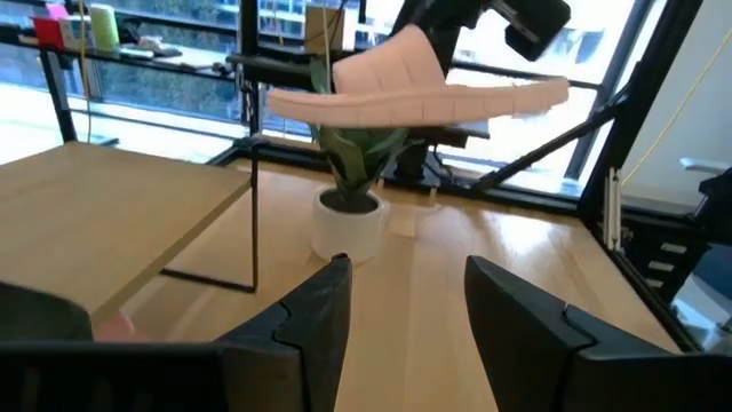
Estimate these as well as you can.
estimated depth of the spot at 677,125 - 2286 millimetres.
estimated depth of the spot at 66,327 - 149 millimetres.
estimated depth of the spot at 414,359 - 371 millimetres.
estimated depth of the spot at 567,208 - 733 millimetres.
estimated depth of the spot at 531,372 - 64 millimetres.
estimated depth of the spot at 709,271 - 1277 millimetres.
